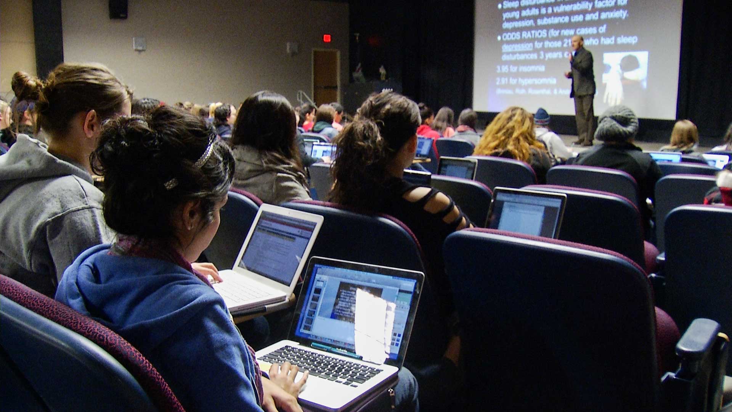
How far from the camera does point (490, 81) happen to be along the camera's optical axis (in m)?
10.4

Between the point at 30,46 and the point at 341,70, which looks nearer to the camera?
the point at 30,46

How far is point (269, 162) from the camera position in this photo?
250 cm

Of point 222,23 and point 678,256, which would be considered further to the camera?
point 222,23

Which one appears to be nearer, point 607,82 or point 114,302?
point 114,302

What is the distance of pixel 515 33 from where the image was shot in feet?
32.2

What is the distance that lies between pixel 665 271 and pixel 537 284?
2.84ft

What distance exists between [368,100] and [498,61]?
28.4 feet

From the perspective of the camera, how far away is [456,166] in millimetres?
3588

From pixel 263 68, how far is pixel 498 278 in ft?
37.7

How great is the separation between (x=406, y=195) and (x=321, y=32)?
11.6m

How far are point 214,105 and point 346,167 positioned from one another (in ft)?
19.5

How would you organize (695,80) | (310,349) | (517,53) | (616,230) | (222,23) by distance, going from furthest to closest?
(222,23), (517,53), (695,80), (616,230), (310,349)

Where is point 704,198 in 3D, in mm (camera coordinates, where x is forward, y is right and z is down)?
(2703, 1471, -34)

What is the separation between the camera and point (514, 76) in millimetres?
9938

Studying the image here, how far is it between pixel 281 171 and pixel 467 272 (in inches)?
47.7

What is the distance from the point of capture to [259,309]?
161 centimetres

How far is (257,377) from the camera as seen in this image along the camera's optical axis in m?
1.04

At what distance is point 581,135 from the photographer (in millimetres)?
8438

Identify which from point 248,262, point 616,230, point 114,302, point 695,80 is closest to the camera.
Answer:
point 114,302

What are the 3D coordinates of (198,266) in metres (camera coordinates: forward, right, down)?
(1.74, -0.47, 0.17)

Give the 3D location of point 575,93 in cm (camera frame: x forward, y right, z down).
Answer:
(837, 281, -151)

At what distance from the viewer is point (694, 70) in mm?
7699
